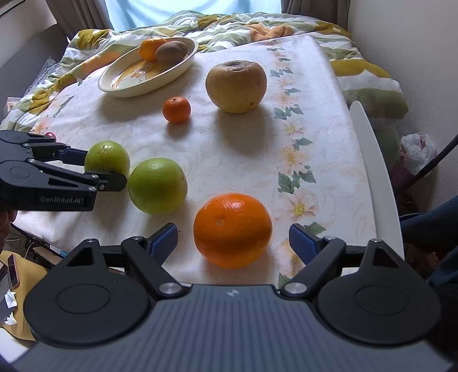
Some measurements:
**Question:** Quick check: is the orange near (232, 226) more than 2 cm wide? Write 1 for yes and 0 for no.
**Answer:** 1

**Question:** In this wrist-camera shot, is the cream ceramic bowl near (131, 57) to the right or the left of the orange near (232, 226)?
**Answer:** Left

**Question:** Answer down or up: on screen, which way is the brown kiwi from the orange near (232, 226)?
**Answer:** Up

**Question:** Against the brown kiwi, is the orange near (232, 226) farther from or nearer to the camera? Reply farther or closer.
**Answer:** Closer

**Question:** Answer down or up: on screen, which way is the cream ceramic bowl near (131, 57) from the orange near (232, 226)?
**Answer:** Up

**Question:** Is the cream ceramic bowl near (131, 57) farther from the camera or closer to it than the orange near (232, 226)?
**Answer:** Farther

